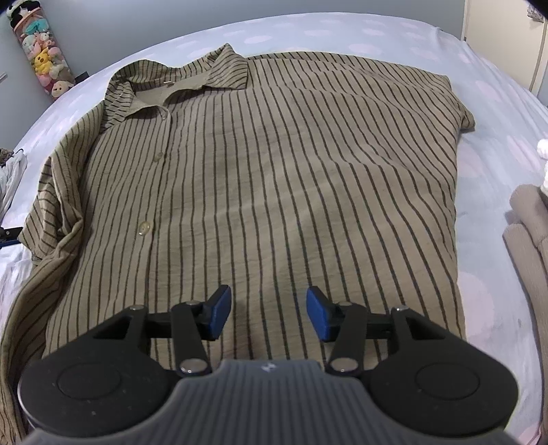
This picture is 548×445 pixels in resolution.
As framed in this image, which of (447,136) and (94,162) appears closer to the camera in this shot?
(447,136)

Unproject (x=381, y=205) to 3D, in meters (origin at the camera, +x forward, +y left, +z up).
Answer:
(0.175, -0.080, 0.028)

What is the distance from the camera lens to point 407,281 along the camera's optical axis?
14.3 cm

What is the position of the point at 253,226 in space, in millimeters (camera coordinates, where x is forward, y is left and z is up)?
(186, 12, 12)

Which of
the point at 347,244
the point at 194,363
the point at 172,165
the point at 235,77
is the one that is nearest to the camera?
the point at 194,363

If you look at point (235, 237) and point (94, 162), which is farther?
point (94, 162)

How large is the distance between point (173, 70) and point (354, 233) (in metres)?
0.439

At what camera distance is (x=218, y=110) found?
261 mm

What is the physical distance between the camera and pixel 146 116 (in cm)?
29.0

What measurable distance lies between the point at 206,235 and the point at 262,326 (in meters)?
0.081

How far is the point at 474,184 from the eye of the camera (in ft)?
0.608

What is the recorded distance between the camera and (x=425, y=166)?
0.190 m

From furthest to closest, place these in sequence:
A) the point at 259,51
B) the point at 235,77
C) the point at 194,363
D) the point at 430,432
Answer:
the point at 259,51
the point at 235,77
the point at 194,363
the point at 430,432

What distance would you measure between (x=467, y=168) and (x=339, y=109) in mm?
147

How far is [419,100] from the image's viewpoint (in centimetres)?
22.6

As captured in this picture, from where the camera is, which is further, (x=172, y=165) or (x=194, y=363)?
(x=172, y=165)

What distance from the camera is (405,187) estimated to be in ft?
0.581

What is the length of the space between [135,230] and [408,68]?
40.3cm

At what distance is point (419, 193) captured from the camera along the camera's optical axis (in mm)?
173

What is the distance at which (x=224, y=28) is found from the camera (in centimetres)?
55.1

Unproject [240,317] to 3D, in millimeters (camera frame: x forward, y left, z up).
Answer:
(155, 19, -45)

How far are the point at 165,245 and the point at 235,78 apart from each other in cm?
25.6

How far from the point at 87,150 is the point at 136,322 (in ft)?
1.036
